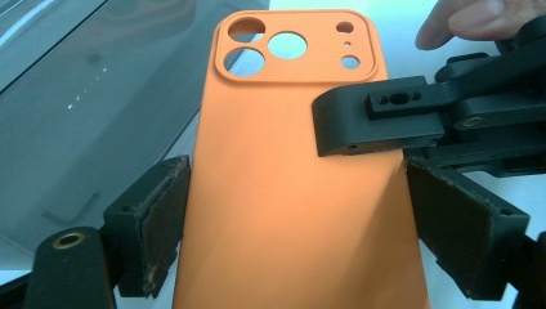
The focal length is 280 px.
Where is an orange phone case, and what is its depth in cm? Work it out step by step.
Position in the image: (300, 240)
Edge pixels: (195, 159), (402, 159)
Size in the image = 402 - 195 = 207 px
Physical size: about 6.7 cm
Distance from the camera = focal length * physical size / size in the image = 280 * 6.7 / 207 = 9.1 cm
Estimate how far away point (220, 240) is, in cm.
8.5
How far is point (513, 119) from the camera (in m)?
0.08
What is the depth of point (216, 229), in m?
0.09
